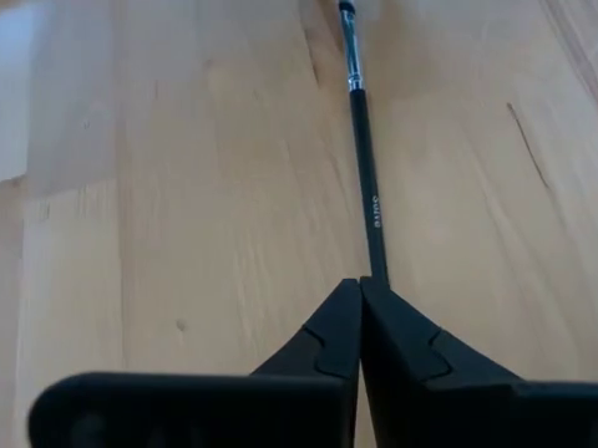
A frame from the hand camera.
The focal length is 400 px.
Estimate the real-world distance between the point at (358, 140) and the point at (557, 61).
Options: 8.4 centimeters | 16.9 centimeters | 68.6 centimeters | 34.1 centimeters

8.4 centimeters

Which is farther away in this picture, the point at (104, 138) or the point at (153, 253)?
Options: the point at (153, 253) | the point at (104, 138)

the point at (104, 138)

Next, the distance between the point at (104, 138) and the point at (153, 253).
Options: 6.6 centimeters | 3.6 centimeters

6.6 centimeters

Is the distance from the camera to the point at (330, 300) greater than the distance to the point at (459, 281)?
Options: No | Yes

No

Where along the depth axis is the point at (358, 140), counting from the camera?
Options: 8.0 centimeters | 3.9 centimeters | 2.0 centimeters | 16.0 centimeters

16.0 centimeters

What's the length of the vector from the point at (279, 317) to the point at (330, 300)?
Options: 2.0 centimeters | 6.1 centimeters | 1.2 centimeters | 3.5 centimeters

6.1 centimeters

